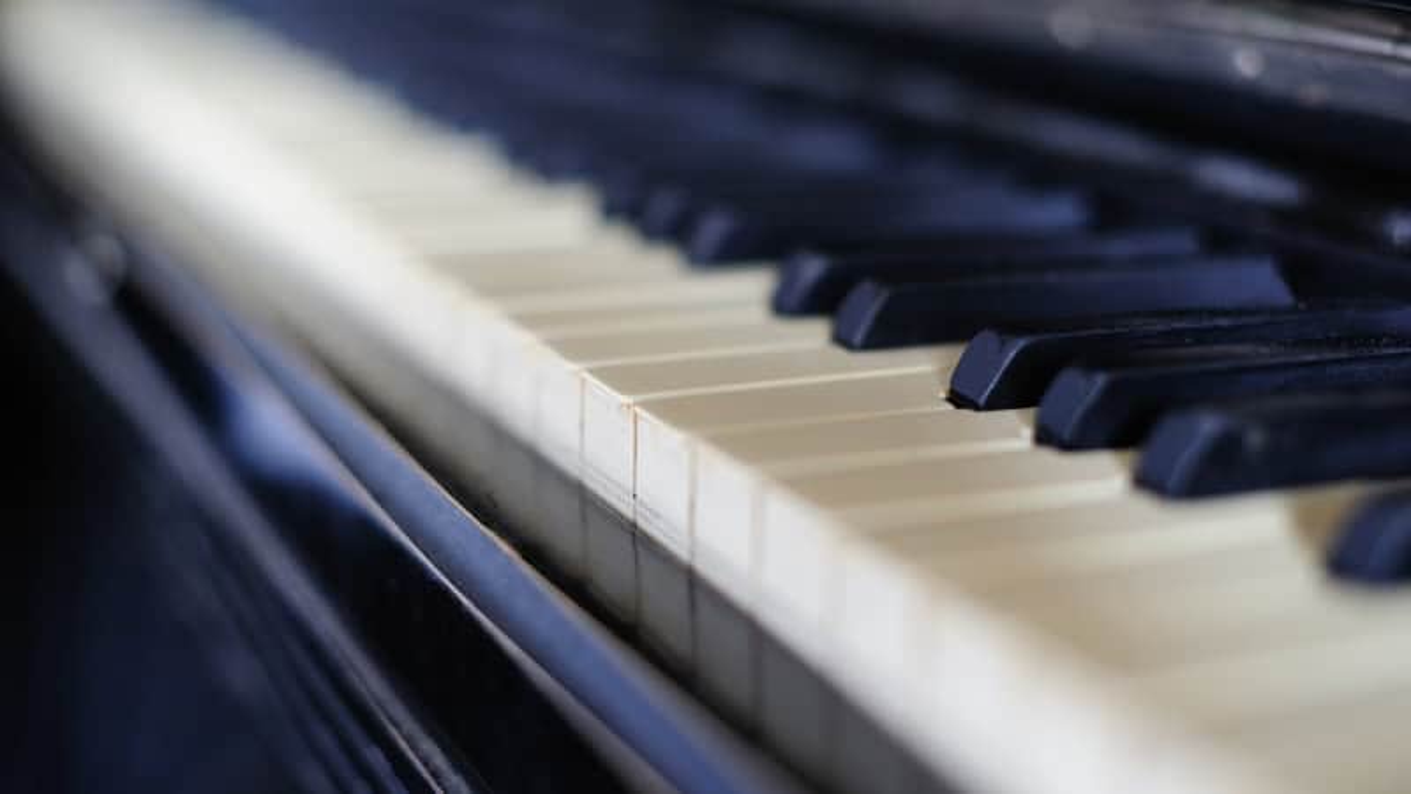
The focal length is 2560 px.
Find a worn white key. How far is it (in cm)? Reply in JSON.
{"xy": [701, 382], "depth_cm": 38.2}
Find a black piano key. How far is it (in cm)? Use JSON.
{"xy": [1052, 299], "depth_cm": 41.8}
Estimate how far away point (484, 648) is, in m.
0.352
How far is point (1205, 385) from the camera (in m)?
0.354
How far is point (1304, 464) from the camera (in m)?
0.329
